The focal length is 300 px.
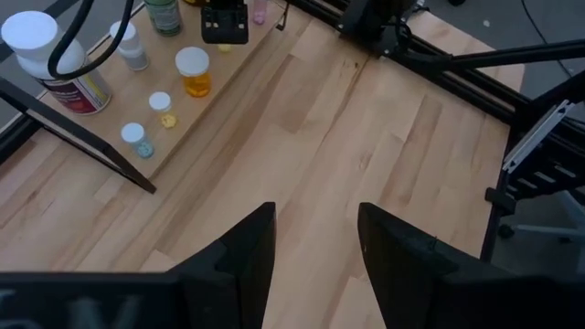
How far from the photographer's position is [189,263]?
0.209 feet

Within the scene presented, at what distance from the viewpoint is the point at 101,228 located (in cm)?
41.5

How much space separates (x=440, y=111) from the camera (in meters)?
0.602

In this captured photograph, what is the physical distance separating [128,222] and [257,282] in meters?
0.421

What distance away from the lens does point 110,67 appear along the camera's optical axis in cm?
45.3

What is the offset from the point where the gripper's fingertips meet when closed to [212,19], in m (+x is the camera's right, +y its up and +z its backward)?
(-0.106, 0.193, -0.236)

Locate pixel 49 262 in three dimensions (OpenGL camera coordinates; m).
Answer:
(-0.326, -0.127, -0.390)

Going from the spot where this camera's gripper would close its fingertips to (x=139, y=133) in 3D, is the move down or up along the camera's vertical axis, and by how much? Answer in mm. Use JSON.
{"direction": "up", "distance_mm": 61}

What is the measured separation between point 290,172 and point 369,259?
404 millimetres

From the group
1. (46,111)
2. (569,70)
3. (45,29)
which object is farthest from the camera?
(569,70)

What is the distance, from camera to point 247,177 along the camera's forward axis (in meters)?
0.480

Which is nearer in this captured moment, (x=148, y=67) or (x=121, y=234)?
(x=121, y=234)

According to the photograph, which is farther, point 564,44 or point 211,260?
point 564,44

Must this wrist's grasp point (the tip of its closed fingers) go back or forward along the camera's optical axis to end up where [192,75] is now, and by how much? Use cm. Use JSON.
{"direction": "forward", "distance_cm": 29.6}

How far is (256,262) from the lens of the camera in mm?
73

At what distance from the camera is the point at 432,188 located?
0.537 metres

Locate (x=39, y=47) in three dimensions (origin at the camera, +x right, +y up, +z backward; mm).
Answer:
(-268, 126, -308)

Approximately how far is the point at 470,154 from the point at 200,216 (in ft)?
1.689

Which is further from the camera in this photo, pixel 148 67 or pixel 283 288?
pixel 148 67

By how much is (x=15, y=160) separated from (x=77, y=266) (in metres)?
0.184

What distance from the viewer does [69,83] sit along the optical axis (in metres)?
0.355

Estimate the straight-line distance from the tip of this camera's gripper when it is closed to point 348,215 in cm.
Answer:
39.4

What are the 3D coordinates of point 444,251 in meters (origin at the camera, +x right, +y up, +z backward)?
(0.035, -0.020, -0.069)

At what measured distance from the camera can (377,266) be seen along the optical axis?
0.089 meters

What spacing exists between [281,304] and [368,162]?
0.278 m

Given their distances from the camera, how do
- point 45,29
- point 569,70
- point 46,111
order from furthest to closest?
point 569,70 → point 45,29 → point 46,111

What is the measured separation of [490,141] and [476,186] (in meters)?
0.116
